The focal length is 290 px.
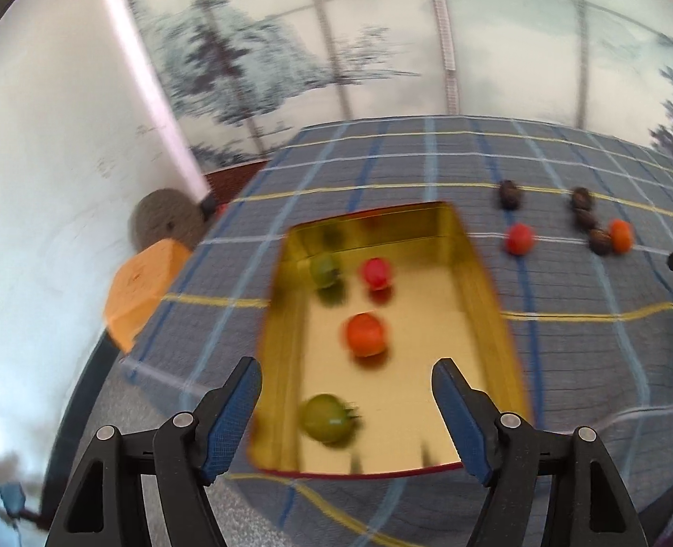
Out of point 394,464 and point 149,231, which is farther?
point 149,231

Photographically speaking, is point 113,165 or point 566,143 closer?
point 566,143

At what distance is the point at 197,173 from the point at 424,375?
1.79 metres

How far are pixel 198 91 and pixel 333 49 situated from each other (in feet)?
2.39

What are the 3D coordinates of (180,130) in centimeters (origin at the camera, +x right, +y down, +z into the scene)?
(-89.9, -82.7, 135.5)

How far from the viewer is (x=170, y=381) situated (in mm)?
257

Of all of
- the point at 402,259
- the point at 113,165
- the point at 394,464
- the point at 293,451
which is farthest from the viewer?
the point at 113,165

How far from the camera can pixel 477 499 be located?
139 millimetres

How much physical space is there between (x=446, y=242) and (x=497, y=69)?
32.72 inches

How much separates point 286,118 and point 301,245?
1.16 m

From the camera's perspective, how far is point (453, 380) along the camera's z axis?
0.297ft

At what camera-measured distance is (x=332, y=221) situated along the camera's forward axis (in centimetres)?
29.4

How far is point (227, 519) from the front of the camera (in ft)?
1.94

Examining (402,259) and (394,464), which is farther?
(402,259)

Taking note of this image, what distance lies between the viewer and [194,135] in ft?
4.50

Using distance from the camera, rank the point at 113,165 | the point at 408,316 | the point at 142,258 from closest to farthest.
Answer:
1. the point at 408,316
2. the point at 142,258
3. the point at 113,165

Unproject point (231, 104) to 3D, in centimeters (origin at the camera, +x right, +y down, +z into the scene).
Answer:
(-52.0, -84.0, 119.4)

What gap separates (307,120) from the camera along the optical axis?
3.931 ft

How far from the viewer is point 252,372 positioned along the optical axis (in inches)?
4.03

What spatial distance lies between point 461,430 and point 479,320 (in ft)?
0.56

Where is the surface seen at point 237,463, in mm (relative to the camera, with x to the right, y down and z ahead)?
(-100, 185, 229)

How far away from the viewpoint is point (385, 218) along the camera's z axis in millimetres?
288

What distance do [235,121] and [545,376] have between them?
154.9 cm
